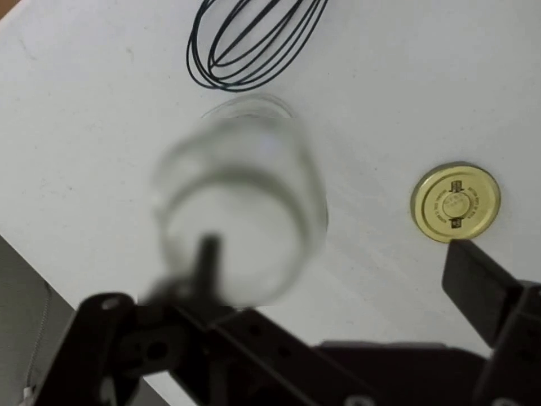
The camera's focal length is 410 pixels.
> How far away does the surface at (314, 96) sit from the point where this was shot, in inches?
Somewhere near 12.1 in.
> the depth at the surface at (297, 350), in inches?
It's roughly 3.3 in from the lens.
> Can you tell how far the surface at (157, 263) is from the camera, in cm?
I'd say 36.0 cm.
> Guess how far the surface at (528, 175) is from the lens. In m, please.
0.325 m, roughly.
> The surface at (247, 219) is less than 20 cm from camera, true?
no
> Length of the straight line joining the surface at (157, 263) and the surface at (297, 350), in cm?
About 29.5 cm.
